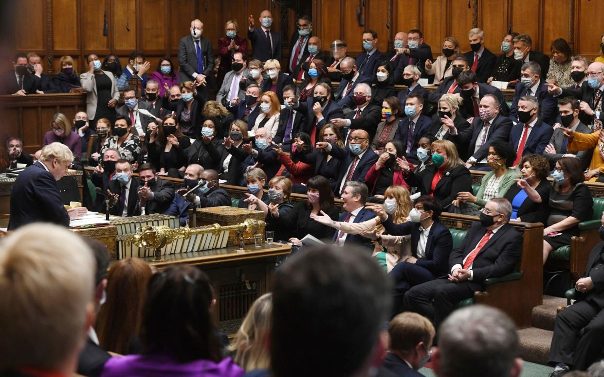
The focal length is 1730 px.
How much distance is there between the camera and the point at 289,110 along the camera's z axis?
19359mm

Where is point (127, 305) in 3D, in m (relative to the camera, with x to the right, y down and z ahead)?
(-0.62, 0.42, 6.18)

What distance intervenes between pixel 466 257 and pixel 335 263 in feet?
31.0

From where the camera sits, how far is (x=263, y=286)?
11.9 m

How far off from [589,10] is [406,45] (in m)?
2.58

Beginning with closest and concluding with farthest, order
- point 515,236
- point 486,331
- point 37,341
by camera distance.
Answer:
1. point 37,341
2. point 486,331
3. point 515,236

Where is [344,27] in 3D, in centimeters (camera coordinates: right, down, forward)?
(63, -242, 2597)

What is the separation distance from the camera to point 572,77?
1723 centimetres

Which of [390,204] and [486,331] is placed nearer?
[486,331]

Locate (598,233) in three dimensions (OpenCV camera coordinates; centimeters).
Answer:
(215, 33, 1256)

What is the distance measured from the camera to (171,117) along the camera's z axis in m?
19.4

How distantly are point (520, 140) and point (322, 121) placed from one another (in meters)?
3.32

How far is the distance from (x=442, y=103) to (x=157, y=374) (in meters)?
12.9

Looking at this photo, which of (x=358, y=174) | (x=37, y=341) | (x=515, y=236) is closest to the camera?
(x=37, y=341)

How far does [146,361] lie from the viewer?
13.1 feet

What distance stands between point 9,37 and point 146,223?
956 centimetres

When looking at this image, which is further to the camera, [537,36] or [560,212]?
[537,36]

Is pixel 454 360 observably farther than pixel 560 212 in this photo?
No

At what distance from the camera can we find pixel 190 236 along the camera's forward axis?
36.9 feet

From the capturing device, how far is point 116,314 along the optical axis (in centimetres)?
618

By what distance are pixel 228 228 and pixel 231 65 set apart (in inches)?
550

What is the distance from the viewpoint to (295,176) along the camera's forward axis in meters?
16.7

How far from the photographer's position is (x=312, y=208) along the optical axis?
13977 millimetres
